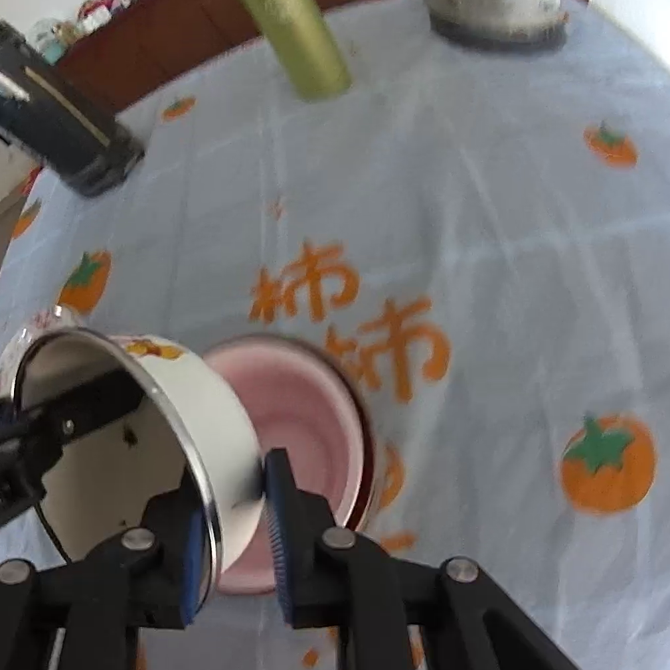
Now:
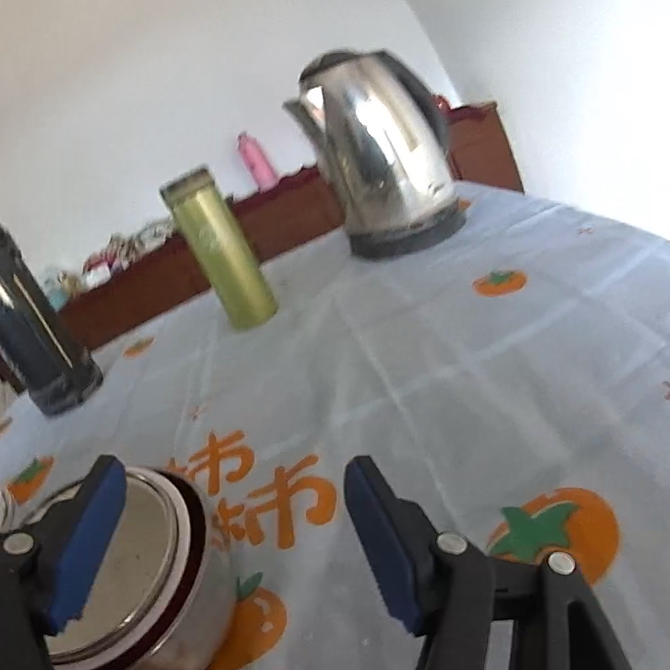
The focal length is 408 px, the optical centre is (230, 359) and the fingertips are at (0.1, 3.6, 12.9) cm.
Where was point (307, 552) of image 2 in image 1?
[422, 410]
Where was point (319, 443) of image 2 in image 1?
[431, 283]
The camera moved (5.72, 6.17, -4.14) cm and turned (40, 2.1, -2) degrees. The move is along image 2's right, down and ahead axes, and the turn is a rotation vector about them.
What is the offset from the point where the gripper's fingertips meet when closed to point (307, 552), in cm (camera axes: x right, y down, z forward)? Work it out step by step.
Match in image 1: (422, 410)
Lens distortion: significant, but it mostly cancels in the depth
With the camera's turn undone = (422, 410) rotated by (-40, -2.1, 2) degrees = (478, 804)
Shift in y = 804 - 552 = 252 px
Pixels from centre = 804 - 359 = 445 px
Depth = (focal length * move down - pixels from centre * move ahead) / shift = (408 * 6.17 - 445 * (-4.14)) / 252 = (2517.36 - (-1842.3)) / 252 = 4359.66 / 252 = 17.3 cm
Right of the camera: about 3.6 cm
Down from the camera: about 9.1 cm
From the fingertips = (right, down, depth) - fingertips = (3.6, 9.1, 17.3) - (0.1, 3.6, 12.9) = (3.5, 5.5, 4.4) cm
Between the fingers? no
